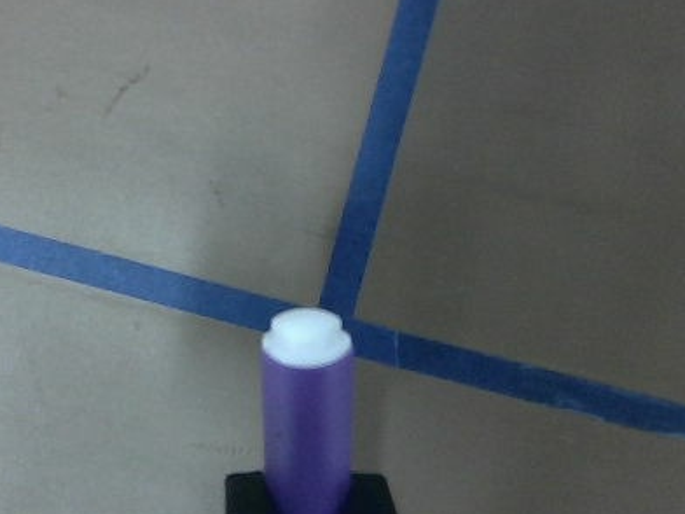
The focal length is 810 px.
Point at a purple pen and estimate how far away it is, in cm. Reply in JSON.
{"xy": [304, 345], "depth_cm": 13.4}
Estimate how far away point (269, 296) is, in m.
0.224
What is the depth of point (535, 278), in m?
0.220
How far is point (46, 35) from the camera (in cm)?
21.8
